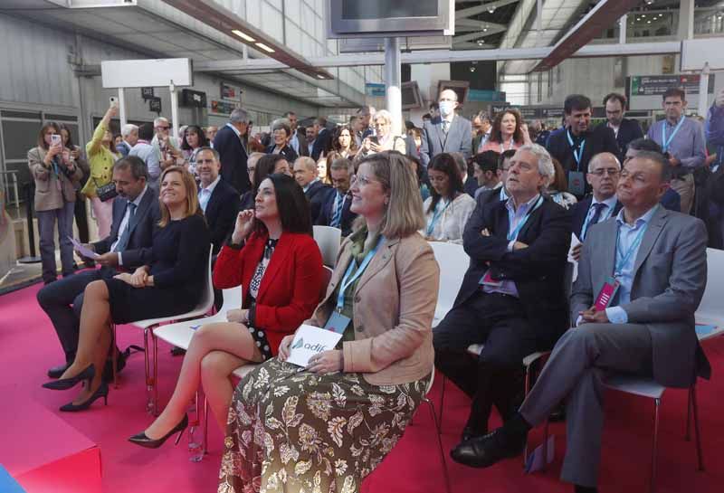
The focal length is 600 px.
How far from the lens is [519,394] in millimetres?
2744

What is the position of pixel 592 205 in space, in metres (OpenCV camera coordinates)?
(1.23, -0.22, 3.22)

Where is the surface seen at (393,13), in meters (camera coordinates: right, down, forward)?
(0.20, -1.49, 3.84)

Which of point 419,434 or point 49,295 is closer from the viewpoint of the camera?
point 419,434

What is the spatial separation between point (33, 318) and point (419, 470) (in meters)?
3.91

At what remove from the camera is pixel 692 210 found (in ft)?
19.2

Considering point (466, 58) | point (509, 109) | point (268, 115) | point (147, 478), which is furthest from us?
point (268, 115)

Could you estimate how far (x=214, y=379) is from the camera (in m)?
2.38

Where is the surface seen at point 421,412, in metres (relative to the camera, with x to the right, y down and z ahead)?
(0.31, 0.87, 3.16)

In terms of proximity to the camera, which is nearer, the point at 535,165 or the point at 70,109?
the point at 535,165

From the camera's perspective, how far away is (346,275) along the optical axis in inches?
91.0

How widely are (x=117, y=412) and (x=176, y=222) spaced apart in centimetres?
105

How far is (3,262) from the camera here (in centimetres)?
646

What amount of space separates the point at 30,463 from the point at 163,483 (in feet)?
3.32

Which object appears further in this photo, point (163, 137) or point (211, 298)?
point (163, 137)

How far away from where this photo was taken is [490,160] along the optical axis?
444 centimetres

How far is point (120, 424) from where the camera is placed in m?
3.06

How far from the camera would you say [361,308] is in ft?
7.03

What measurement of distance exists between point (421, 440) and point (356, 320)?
0.98 meters

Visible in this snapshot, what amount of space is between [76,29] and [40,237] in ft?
26.6

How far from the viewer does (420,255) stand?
2109 mm

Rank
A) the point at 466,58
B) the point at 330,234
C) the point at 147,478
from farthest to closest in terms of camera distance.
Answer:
1. the point at 466,58
2. the point at 330,234
3. the point at 147,478

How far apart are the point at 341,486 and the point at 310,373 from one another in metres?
0.38
